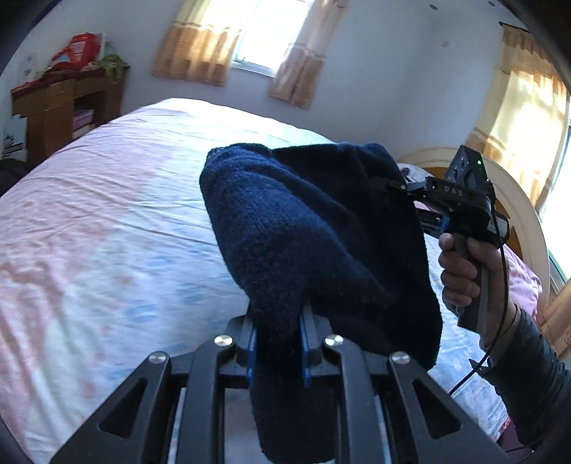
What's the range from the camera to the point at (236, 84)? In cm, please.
159.1 centimeters.
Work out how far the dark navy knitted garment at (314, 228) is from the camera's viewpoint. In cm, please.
12.0 centimeters.
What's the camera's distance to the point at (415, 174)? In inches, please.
45.9 inches.
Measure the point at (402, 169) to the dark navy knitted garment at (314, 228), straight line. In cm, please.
149.2 centimeters.
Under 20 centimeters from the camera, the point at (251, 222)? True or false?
True.
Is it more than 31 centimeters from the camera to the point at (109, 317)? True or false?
False.
